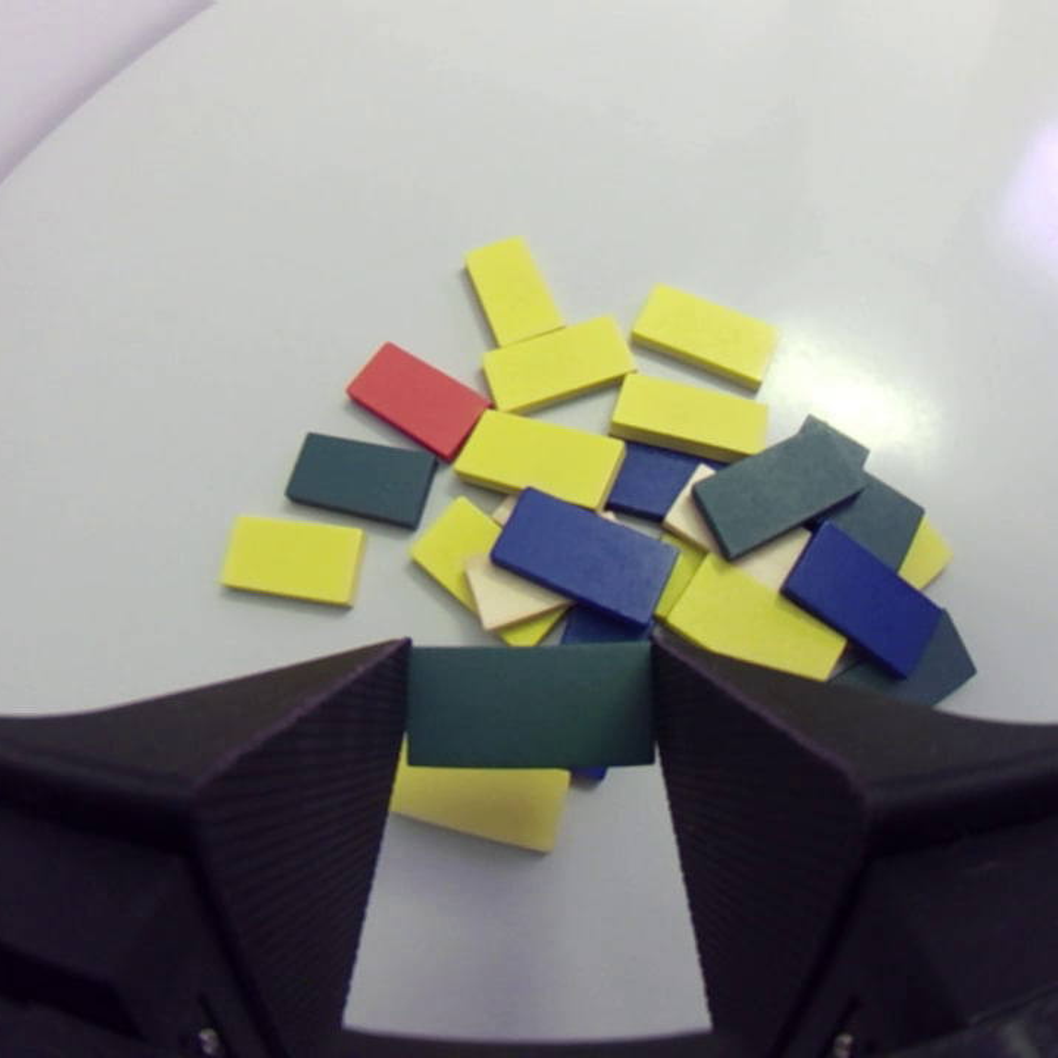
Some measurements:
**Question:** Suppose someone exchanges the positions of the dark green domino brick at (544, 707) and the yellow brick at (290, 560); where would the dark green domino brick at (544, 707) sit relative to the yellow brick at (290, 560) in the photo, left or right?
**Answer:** Left

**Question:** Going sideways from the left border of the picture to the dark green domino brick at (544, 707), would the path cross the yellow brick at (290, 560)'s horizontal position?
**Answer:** Yes

